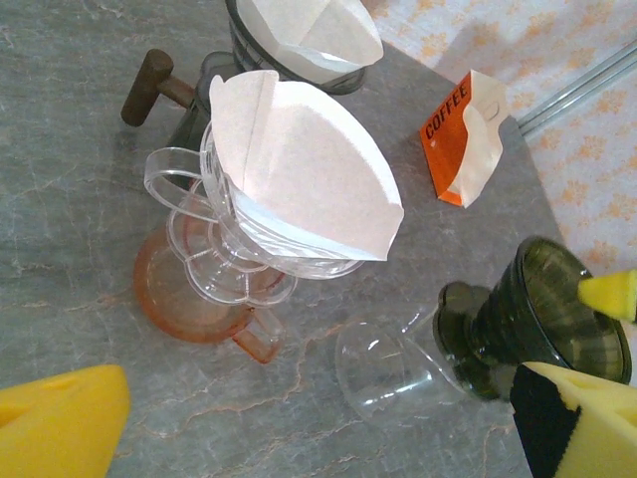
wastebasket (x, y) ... not in view
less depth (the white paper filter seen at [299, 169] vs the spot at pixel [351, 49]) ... white paper filter seen at [299, 169]
